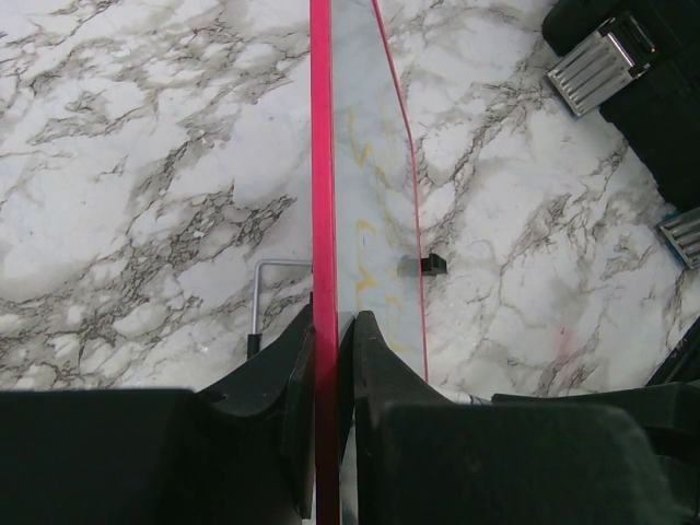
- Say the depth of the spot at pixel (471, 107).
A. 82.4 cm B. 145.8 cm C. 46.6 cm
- C
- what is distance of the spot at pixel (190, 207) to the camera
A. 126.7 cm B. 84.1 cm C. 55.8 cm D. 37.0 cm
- D
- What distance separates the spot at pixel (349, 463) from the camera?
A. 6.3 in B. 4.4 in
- B
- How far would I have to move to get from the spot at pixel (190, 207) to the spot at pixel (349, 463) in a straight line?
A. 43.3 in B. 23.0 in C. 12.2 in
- C
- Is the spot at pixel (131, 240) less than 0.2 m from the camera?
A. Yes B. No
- B
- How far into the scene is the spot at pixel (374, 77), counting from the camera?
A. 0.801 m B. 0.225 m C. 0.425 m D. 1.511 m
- B
